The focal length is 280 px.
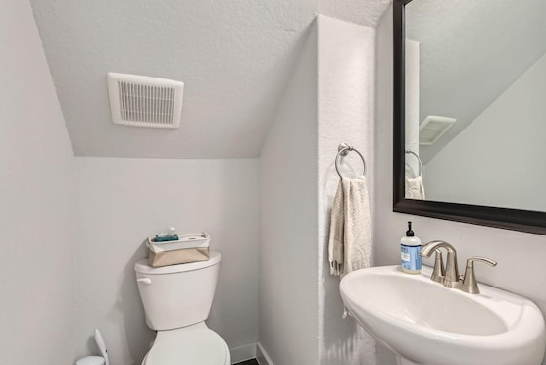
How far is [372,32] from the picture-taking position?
130 cm

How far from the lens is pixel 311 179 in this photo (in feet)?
4.08

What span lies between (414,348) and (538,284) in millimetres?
445

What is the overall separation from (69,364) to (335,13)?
212cm

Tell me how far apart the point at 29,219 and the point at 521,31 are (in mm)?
1743

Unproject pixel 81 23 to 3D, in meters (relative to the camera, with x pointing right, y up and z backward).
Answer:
(-0.73, 0.61, -1.09)

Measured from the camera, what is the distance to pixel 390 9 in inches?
48.6

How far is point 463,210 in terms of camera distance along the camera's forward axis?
962mm

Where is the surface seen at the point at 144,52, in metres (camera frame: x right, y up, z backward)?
(-0.55, 0.56, -1.21)

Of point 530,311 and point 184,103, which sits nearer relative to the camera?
point 530,311

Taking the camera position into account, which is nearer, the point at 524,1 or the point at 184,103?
the point at 524,1

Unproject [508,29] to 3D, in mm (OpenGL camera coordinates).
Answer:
(787, 509, -873)

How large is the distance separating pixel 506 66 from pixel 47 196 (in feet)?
5.80

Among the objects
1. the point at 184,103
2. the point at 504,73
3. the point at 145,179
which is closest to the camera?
the point at 504,73

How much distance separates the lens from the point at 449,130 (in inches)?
41.8

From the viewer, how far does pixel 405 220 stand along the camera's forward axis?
3.92 ft

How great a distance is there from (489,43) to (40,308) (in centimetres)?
188

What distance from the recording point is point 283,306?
1568 mm

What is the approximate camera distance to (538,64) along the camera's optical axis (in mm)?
790

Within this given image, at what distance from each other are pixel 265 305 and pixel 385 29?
173 centimetres

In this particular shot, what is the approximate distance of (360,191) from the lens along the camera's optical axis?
1.20 meters

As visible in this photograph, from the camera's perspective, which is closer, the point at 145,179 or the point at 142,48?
the point at 142,48

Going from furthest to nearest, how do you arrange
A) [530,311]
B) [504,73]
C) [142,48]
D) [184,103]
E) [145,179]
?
1. [145,179]
2. [184,103]
3. [142,48]
4. [504,73]
5. [530,311]
